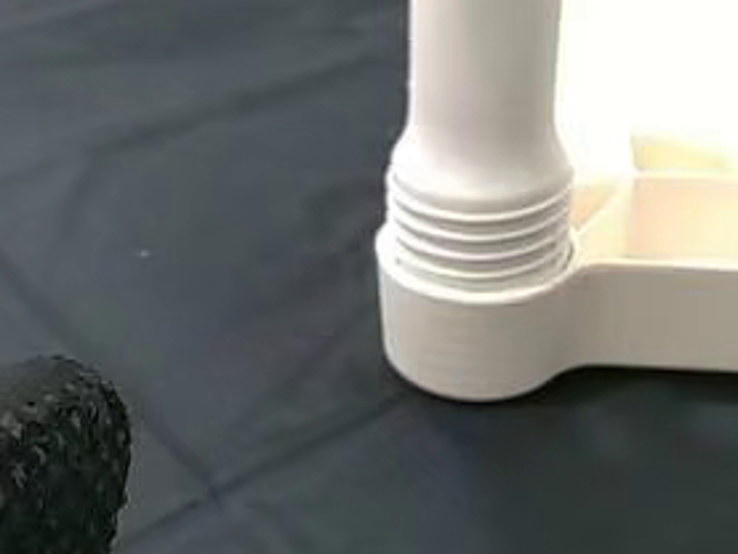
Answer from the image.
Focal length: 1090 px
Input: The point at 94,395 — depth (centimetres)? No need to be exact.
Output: 9 cm
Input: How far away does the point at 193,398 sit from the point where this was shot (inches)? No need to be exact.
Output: 11 in
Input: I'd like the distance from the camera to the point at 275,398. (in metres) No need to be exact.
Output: 0.28 m
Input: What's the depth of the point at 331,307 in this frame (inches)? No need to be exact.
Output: 12 in
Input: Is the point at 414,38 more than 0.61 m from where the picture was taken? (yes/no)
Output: no
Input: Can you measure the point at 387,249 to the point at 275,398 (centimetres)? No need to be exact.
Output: 5 cm
